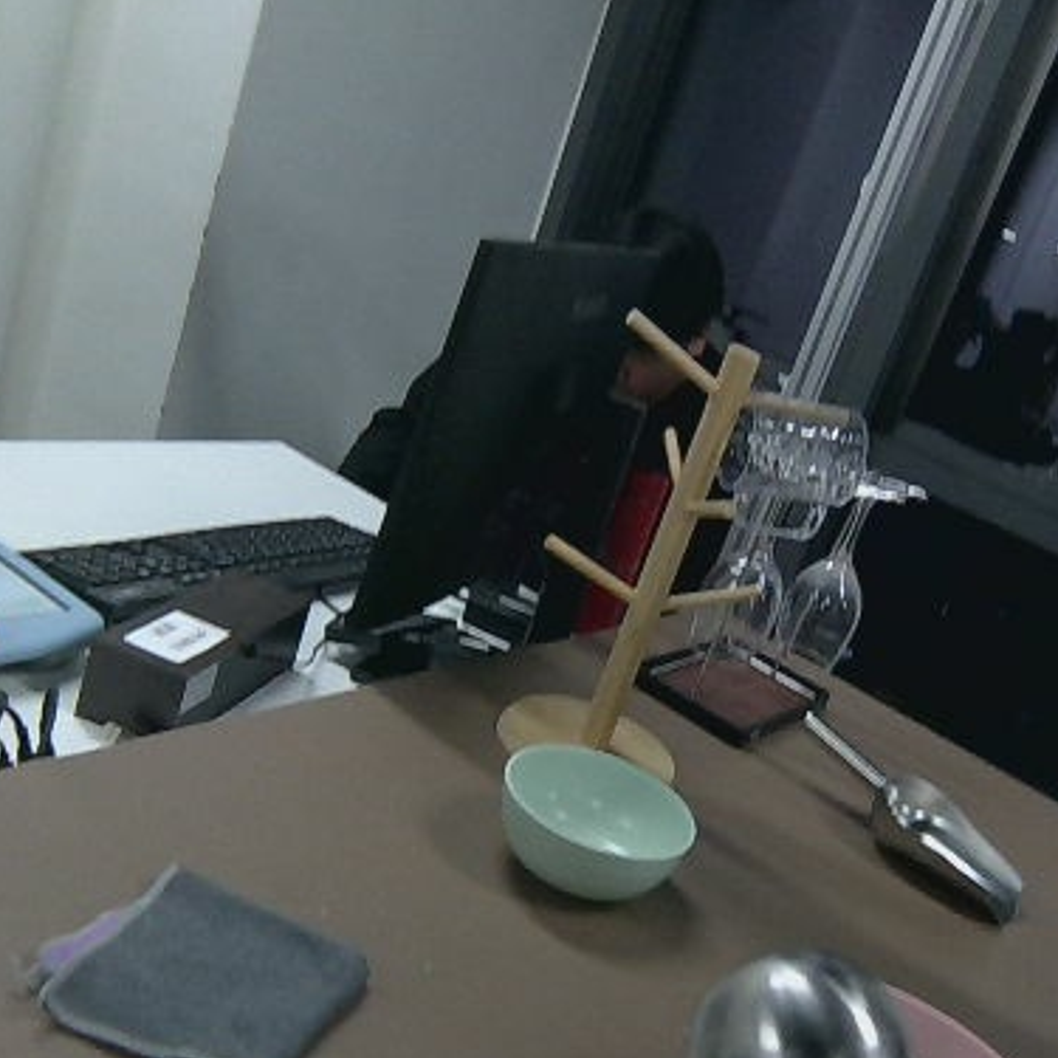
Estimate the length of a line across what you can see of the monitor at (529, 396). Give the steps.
Physical size: about 32.7 cm
Edge pixels: (473, 586), (575, 242)
Size in the image = sqrt((575 - 473)^2 + (586 - 242)^2) = 359 px
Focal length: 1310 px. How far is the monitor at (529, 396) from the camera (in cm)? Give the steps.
Distance = focal length * physical size / size in the image = 1310 * 32.7 / 359 = 119.3 cm
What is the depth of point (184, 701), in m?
1.01
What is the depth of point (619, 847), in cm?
90.3
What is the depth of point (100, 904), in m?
0.68
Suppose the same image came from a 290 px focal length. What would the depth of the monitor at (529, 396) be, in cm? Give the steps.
Distance = focal length * physical size / size in the image = 290 * 32.7 / 359 = 26.4 cm
